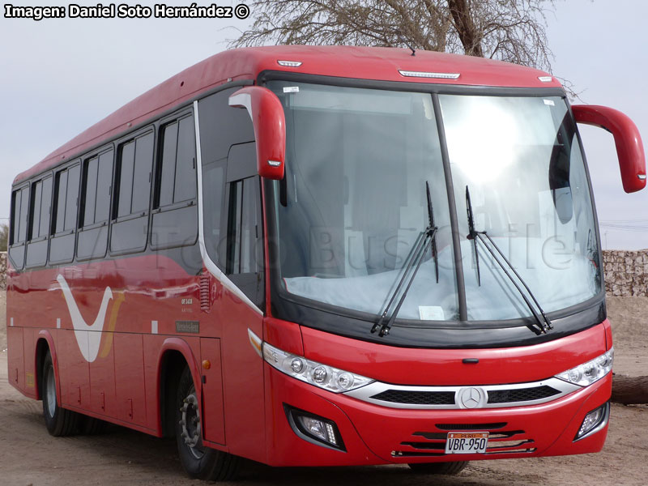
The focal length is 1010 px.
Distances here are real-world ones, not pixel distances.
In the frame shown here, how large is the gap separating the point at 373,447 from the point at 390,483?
205cm

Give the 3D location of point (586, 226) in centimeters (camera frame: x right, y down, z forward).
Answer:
(202, -13, 780)

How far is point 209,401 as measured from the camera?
8164 millimetres

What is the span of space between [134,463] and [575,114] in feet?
18.3

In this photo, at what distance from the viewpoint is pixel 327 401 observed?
22.3 feet

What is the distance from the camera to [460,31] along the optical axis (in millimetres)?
20672

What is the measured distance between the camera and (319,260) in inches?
281

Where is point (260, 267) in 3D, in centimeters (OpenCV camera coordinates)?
(-46, 18, 730)

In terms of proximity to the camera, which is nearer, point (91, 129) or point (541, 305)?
point (541, 305)

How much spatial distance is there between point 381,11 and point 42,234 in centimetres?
888

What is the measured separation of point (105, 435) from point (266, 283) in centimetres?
706

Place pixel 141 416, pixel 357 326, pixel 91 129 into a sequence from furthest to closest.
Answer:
pixel 91 129, pixel 141 416, pixel 357 326

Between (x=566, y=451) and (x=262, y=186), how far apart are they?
114 inches

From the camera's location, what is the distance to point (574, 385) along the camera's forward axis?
285 inches

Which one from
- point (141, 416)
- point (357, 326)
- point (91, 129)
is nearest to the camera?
point (357, 326)

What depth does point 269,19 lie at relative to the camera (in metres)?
20.4

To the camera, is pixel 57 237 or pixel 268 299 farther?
pixel 57 237

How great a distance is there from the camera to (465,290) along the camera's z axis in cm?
716

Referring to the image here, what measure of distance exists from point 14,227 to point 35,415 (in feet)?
9.82

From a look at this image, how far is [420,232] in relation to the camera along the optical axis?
7289mm

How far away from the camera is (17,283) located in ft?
50.3

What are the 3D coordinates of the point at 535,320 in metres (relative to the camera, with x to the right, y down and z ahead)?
(1.50, 0.55, 7.21)
